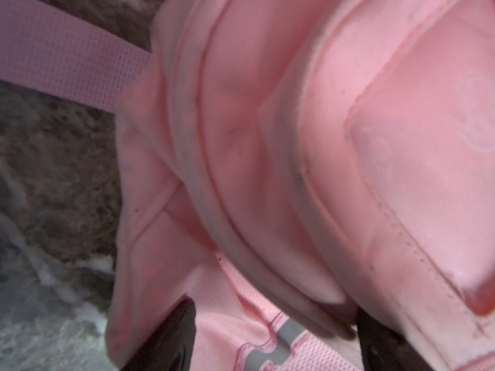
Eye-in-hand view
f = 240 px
Question: how do i move the hand so it points straight at the pink strap @ (x=7, y=37), left/right and up/down
I need it in inches. Answer in a sentence.
Answer: The sideways and vertical offset from the gripper's axis to the pink strap @ (x=7, y=37) is 3.2 inches left and 3.6 inches up.

Question: Forward distance along the tool axis, fingertips to the pink strap @ (x=7, y=37)? I need it in inches. Answer in a sentence.
Answer: The forward distance from the fingertips along the gripper's pointing direction to the pink strap @ (x=7, y=37) is 0.9 inches.

